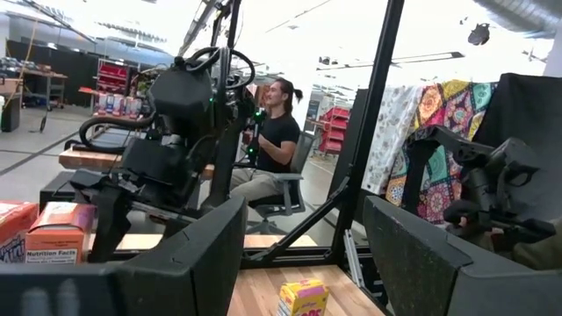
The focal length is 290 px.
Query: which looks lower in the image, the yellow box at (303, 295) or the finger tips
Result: the yellow box at (303, 295)
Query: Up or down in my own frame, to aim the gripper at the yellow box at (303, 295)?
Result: down
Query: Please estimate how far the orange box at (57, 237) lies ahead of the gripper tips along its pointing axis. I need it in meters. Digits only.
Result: 0.112
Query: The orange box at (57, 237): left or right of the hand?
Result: left
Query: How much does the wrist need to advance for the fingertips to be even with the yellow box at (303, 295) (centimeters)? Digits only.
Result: 26.8
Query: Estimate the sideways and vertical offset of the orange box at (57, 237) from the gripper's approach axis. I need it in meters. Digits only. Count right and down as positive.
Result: -0.209, 0.093
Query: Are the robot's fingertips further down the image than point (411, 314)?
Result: no
